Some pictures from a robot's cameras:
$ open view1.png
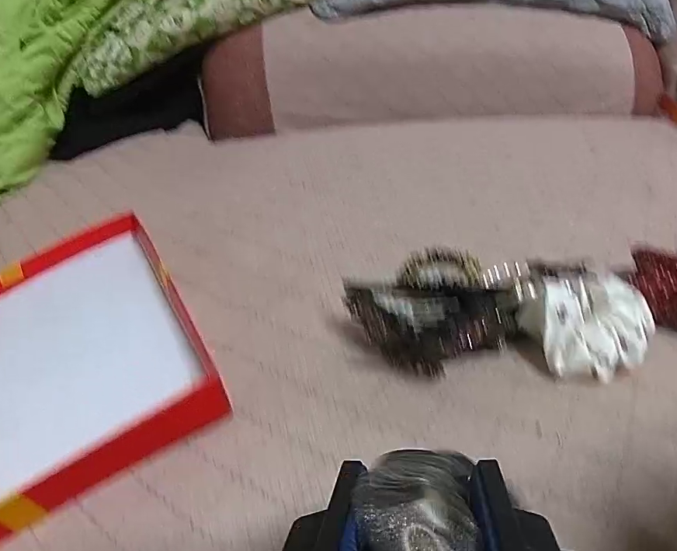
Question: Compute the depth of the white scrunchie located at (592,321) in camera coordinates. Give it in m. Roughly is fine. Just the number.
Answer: 0.25

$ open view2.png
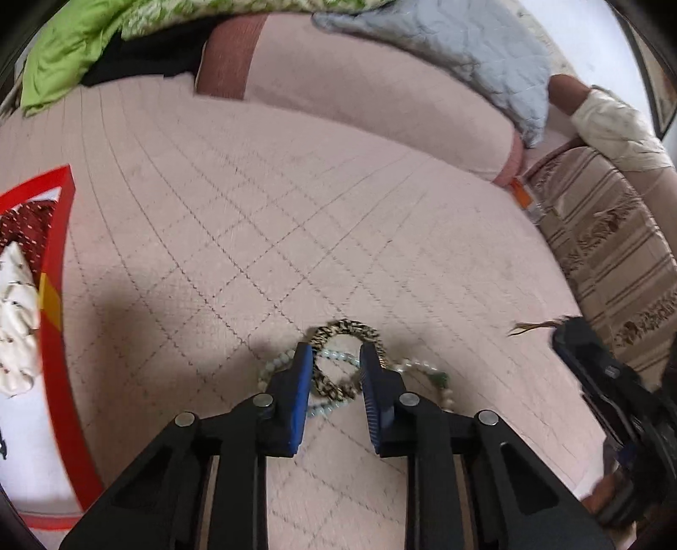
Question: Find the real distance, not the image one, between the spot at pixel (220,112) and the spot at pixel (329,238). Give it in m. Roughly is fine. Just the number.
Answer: 0.26

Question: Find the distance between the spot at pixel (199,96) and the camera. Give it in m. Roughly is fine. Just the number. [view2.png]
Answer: 0.30

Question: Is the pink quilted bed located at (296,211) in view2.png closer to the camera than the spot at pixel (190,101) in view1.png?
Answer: Yes

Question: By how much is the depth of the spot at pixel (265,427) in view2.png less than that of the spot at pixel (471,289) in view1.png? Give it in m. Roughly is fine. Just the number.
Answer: 0.20

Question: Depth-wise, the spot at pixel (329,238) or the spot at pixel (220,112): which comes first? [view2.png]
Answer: spot at pixel (329,238)

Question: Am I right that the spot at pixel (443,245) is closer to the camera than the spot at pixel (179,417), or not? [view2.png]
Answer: No

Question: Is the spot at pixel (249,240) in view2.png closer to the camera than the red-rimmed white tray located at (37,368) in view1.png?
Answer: Yes

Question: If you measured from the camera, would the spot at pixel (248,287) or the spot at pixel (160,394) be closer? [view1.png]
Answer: spot at pixel (160,394)

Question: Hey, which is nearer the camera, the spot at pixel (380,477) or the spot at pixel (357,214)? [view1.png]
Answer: spot at pixel (380,477)

